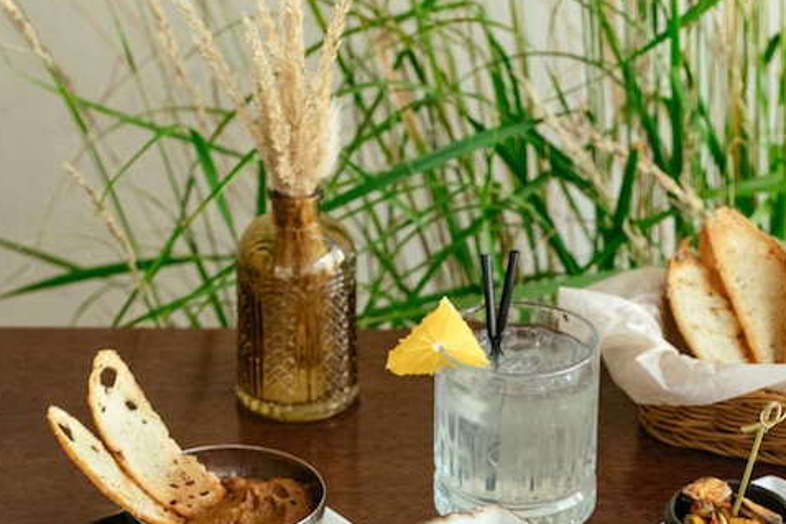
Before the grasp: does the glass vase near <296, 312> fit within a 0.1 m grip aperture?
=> Yes.
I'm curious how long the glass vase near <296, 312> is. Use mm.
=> That's around 135 mm.
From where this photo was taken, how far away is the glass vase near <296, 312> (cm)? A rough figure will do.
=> Somewhere near 136 cm.
